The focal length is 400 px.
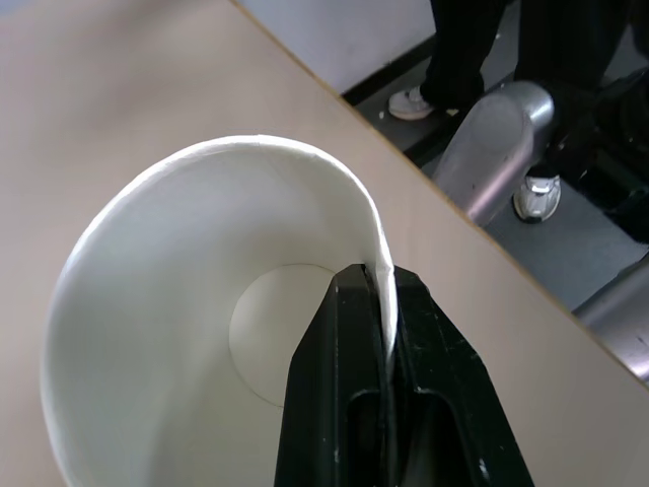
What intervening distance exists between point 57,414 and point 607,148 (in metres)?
0.342

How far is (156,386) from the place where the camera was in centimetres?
9.6

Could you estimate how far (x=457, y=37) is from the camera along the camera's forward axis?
85.8 cm

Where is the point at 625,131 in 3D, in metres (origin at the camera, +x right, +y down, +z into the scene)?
(0.207, -0.078, 0.272)

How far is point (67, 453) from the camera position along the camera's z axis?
0.070 meters

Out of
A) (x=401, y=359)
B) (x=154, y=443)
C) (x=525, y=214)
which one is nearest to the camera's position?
(x=401, y=359)

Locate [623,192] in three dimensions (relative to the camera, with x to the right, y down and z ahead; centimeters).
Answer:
(20.7, -3.7, 27.5)

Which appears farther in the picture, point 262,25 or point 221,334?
point 262,25

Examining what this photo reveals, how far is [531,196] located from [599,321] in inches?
27.17

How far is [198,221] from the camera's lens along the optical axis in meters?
0.093

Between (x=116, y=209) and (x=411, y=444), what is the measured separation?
6.7 centimetres

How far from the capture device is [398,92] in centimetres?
109.2

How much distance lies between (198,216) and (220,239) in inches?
0.69

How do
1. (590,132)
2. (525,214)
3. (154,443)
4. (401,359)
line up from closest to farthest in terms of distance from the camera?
(401,359) → (154,443) → (590,132) → (525,214)

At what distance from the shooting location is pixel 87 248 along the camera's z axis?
0.076 meters

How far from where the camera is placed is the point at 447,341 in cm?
6.4

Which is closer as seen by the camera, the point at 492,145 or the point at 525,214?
the point at 492,145

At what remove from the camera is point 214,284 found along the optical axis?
12.3cm

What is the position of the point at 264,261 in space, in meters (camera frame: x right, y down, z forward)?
(-0.020, 0.005, 0.131)

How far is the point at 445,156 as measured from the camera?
16.39 inches

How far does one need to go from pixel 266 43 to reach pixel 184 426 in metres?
0.341

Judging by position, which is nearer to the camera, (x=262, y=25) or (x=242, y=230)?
(x=242, y=230)

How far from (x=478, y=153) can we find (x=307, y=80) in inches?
6.78
